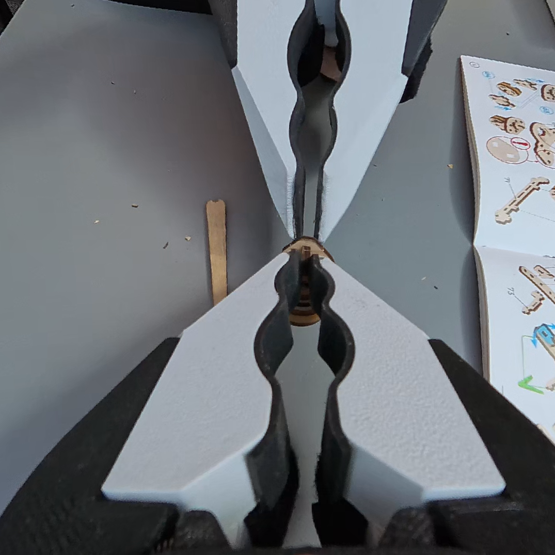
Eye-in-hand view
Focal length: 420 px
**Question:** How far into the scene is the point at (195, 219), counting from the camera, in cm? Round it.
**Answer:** about 20 centimetres

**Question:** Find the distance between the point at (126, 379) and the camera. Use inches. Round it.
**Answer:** about 3 inches

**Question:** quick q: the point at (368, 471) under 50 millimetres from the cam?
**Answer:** no

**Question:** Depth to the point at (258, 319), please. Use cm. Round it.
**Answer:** about 10 centimetres

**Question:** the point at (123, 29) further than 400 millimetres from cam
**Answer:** no

